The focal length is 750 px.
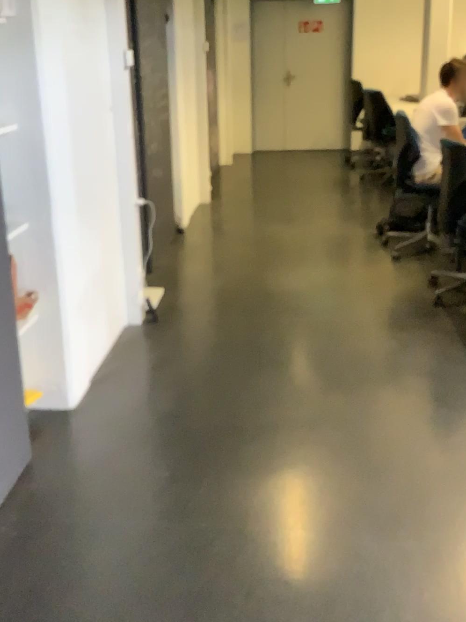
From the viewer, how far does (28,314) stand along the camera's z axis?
10.6 feet

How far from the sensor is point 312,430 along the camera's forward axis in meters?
3.17

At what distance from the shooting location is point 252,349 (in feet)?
13.1

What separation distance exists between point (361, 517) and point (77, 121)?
2.10 m

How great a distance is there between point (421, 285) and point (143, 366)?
1.90 m

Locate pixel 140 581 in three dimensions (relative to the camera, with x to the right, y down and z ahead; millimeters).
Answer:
(-278, 806, 2337)

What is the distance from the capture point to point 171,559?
2.42 meters

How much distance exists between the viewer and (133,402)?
3.45 meters

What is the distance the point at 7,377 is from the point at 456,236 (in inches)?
110

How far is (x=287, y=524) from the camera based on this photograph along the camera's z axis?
2.57 m

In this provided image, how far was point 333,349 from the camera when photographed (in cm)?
394

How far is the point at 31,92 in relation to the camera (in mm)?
2933

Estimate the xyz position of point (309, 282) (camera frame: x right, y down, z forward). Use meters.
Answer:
(0.50, -0.19, 4.92)

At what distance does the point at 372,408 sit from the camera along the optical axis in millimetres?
3322

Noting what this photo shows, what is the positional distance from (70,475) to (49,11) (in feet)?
6.13

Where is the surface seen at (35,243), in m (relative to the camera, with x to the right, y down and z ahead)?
(-0.83, -0.28, 3.17)

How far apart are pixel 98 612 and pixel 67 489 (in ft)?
2.14
